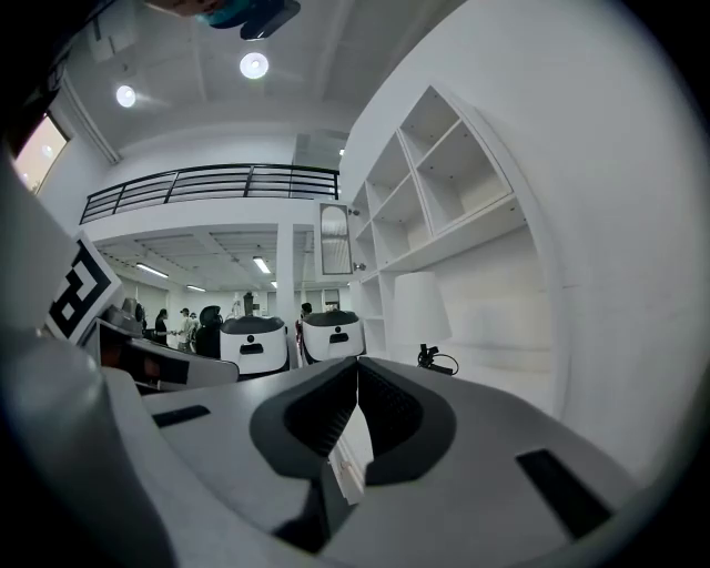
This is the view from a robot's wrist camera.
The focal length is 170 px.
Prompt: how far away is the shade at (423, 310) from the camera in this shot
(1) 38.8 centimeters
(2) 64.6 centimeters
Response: 1

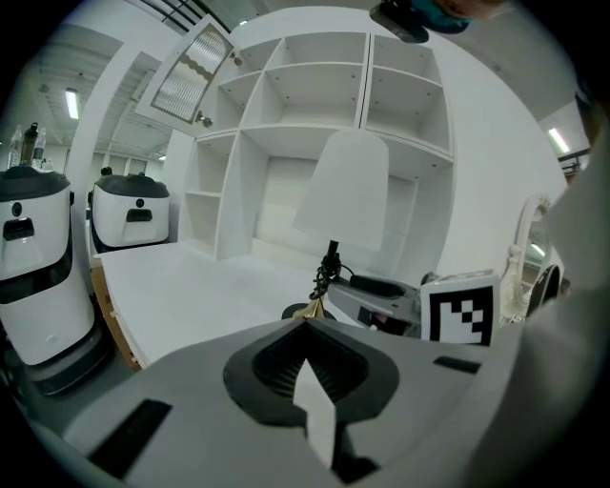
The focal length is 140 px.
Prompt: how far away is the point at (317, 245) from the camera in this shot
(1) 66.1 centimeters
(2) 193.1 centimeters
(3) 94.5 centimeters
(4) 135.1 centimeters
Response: 1

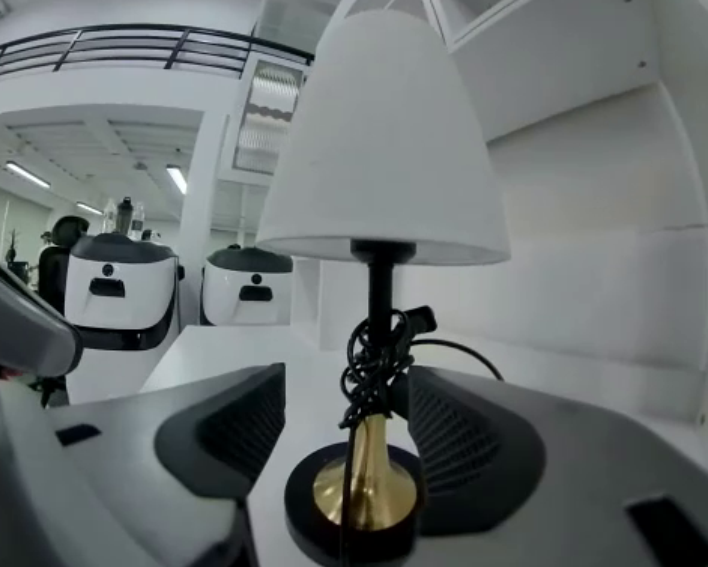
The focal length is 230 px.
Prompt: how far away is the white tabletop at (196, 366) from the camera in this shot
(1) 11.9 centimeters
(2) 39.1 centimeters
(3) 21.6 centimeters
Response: 2

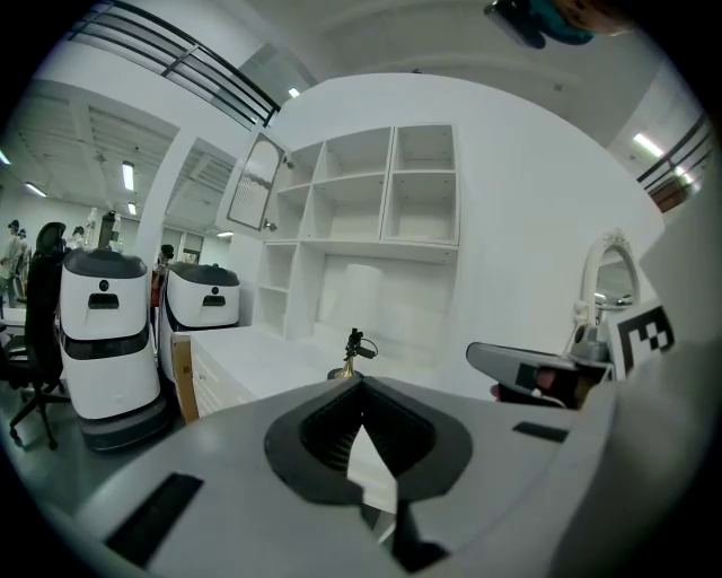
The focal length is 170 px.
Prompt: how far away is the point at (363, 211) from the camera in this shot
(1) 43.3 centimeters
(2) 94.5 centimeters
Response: 2

